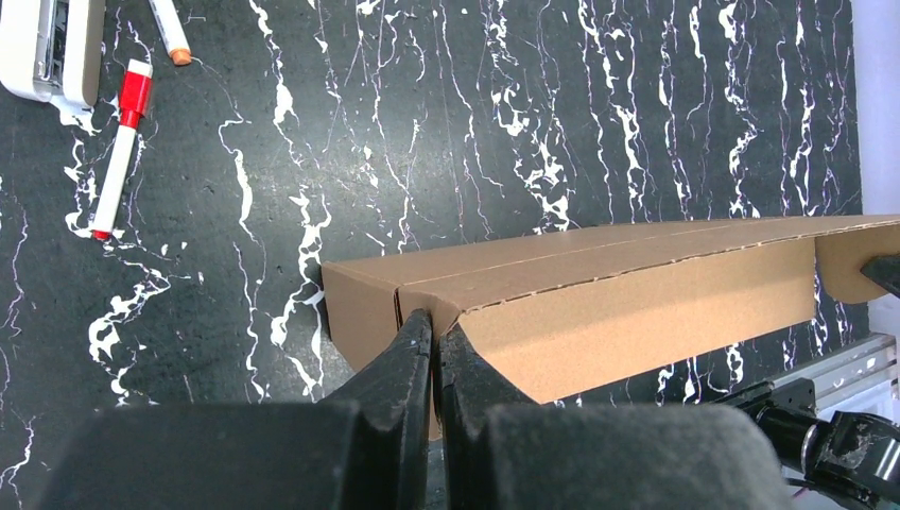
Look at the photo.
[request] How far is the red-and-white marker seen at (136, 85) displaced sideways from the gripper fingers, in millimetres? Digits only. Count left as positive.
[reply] 186
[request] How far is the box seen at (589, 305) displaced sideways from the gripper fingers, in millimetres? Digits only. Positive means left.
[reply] -65
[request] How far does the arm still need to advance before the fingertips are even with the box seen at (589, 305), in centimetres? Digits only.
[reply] 2.8
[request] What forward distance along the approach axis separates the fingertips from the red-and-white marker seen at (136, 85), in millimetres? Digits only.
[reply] 179
